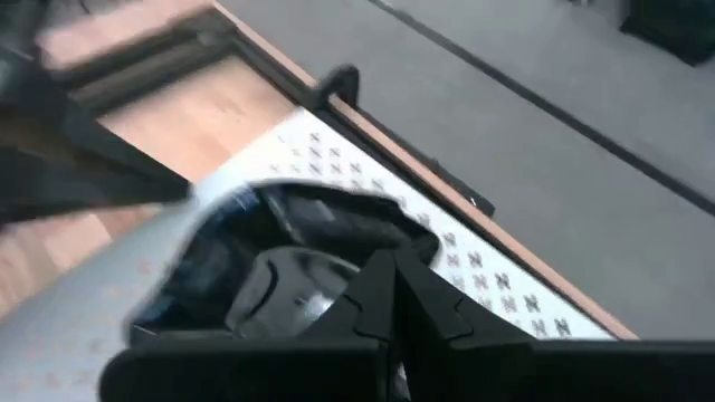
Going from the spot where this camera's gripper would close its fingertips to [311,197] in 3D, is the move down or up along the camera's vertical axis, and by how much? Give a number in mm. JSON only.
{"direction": "up", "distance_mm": 21}

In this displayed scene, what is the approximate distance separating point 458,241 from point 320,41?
6.048 feet

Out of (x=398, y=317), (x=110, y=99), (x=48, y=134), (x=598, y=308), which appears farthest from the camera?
(x=110, y=99)

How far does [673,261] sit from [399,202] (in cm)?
155.2

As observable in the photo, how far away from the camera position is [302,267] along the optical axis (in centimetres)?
15.2

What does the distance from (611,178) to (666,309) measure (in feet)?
1.740

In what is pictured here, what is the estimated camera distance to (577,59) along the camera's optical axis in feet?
6.090

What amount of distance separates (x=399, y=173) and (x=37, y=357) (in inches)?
11.24

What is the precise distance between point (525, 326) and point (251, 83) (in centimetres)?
38.5

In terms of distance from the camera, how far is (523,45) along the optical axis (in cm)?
189.6

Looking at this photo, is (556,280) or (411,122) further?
(411,122)

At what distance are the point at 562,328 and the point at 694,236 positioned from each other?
164.5 cm

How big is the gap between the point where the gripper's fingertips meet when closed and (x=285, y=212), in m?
0.067

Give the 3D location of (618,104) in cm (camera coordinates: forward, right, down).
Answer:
(169.4, 121.9, -46.7)

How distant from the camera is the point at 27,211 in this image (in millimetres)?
152

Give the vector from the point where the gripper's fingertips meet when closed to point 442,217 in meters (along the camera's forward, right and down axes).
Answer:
(0.083, 0.034, -0.011)

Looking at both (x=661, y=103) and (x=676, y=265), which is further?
(x=661, y=103)

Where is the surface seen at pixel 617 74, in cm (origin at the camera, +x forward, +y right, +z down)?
(181.1, 129.8, -65.1)

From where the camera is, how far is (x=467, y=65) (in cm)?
178.3

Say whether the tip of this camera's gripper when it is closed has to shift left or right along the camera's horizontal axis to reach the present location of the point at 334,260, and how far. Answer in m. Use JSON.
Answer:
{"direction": "left", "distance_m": 0.021}

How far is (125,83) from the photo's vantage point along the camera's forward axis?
39.7cm

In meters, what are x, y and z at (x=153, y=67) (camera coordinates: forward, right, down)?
(0.413, -0.235, -0.156)

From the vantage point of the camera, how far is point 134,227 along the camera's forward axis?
0.581ft

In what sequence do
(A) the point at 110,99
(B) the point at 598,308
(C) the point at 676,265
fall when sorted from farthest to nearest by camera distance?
(C) the point at 676,265 > (A) the point at 110,99 > (B) the point at 598,308

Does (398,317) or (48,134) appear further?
(48,134)

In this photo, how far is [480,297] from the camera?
17.1 cm

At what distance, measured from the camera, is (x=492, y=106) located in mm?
1639
